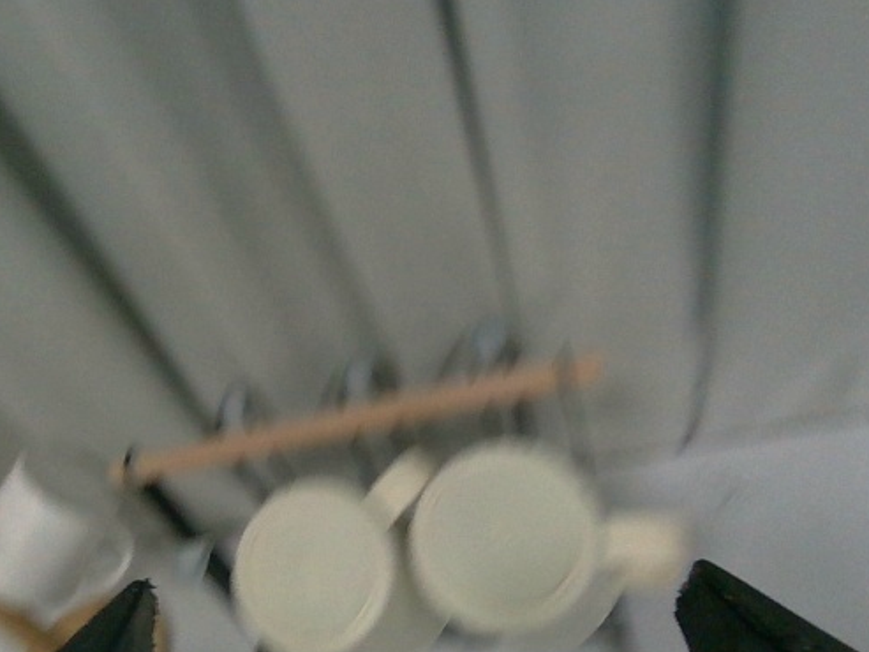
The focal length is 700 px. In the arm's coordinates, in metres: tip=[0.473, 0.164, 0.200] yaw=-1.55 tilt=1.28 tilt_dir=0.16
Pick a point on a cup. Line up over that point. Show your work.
Cup: pixel (323, 591)
Spot straight below the gripper: below the image
Offset right in the image ≈ -0.070 m
Offset up in the image ≈ 0.080 m
Image right, in the arm's axes = (cos(yaw), sin(yaw)) = (cos(-1.55), sin(-1.55)) = (0.021, -1.000)
Image up, in the arm's axes = (-sin(yaw), cos(yaw)) = (1.000, 0.021)
Move = offset right × image right + offset up × image up = -0.070 × (0.021, -1.000) + 0.080 × (1.000, 0.021) = (0.079, 0.072) m
New position = tip + move = (0.473, 0.164) + (0.079, 0.072) = (0.552, 0.236) m
Distance to move = √(0.079² + 0.072²) = 0.107 m
Lined up already (within 0.02 m)? 0.107 ≥ 0.02, so no
